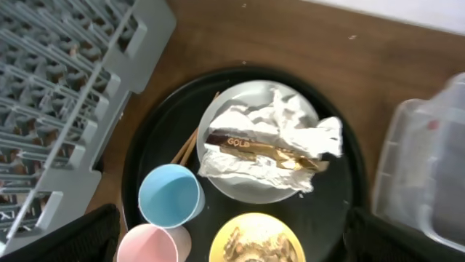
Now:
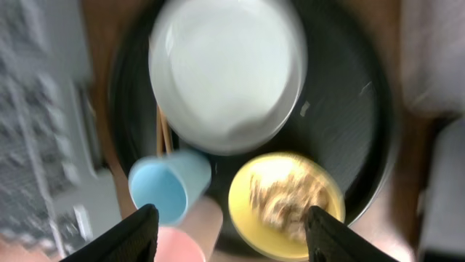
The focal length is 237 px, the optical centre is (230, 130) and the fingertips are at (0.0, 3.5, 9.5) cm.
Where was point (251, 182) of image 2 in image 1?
[233, 233]
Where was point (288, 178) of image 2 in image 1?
[266, 242]
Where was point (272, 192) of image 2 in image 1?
[247, 250]
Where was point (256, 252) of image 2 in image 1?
out of view
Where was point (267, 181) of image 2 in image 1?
[246, 238]
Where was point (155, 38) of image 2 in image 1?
[224, 94]
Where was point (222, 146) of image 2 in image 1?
[227, 191]
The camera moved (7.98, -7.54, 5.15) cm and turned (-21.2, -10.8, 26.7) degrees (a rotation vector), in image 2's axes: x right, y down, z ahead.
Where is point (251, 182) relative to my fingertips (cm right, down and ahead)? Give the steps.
Same point in image 1: (233, 233)
Lens distortion: small
Without the rotation = (233, 233) rotated by (21.2, 10.8, -26.7) degrees = (300, 122)
Shift in y = 122 − 182 = -60 px
Pixels from centre = 122 − 130 = -8 px
Depth = (focal length × move down − pixels from centre × move ahead) ÷ shift = (237 × (-7.54) − (-8) × 5.15) ÷ (-60) = (-1786.98 − (-41.2)) ÷ (-60) = -1745.78 ÷ (-60) = 29.1 cm
Right of the camera = (x − centre x) × depth ÷ focal length = (251 − 230) × 29.1 ÷ 237 = 2.6 cm
Down from the camera = (y − centre y) × depth ÷ focal length = (182 − 130) × 29.1 ÷ 237 = 6.4 cm
From the fingertips = (right, down, depth) − fingertips = (2.6, 6.4, 29.1) − (0.0, 3.5, 9.5) = (2.6, 2.9, 19.6) cm
Between the fingers? no
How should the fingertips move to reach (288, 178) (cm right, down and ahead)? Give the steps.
Same point in image 1: (266, 242)
Lens distortion: small
Without the rotation = (266, 242) rotated by (21.2, 10.8, -26.7) degrees = (334, 116)
Shift in y = 116 − 178 = -62 px
Pixels from centre = 116 − 130 = -14 px
Depth = (focal length × move down − pixels from centre × move ahead) ÷ shift = (237 × (-7.54) − (-14) × 5.15) ÷ (-62) = (-1786.98 − (-72.1)) ÷ (-62) = -1714.88 ÷ (-62) = 27.7 cm
Right of the camera = (x − centre x) × depth ÷ focal length = (288 − 230) × 27.7 ÷ 237 = 6.8 cm
Down from the camera = (y − centre y) × depth ÷ focal length = (178 − 130) × 27.7 ÷ 237 = 5.6 cm
From the fingertips = (right, down, depth) − fingertips = (6.8, 5.6, 27.7) − (0.0, 3.5, 9.5) = (6.8, 2.1, 18.2) cm
Between the fingers? no
